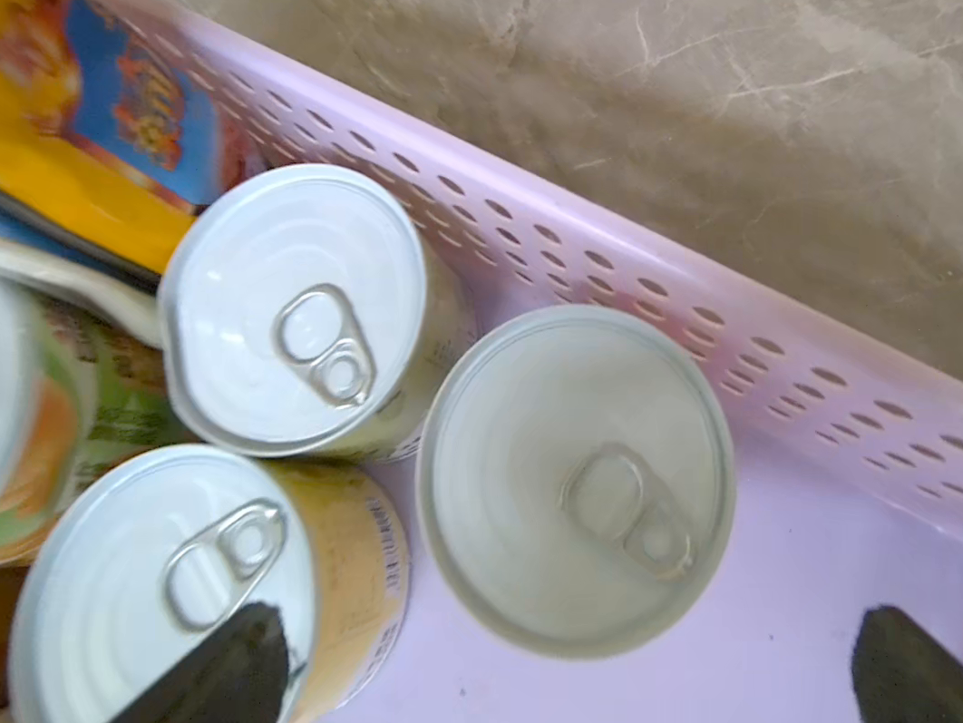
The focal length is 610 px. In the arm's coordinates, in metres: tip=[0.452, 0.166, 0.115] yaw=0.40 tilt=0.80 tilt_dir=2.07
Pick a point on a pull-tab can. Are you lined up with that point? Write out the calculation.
Pull-tab can: pixel (578, 483)
Going straight down, the gripper lands at: (578, 599)
Offset right in the image ≈ 0.000 m
Offset up in the image ≈ 0.024 m
Image right, in the arm's axes = (cos(yaw), sin(yaw)) = (cos(0.40), sin(0.40)) = (0.921, 0.389)
Image up, in the arm's axes = (-sin(yaw), cos(yaw)) = (-0.389, 0.921)
Move = offset right * image right + offset up * image up = 0.000 * (0.921, 0.389) + 0.024 * (-0.389, 0.921) = (-0.009, 0.022) m
New position = tip + move = (0.452, 0.166) + (-0.009, 0.022) = (0.443, 0.188) m
Distance to move = sqrt((-0.009)^2 + 0.022^2) = 0.024 m
Lined up (within 0.02 m)? 0.024 >= 0.02, so no
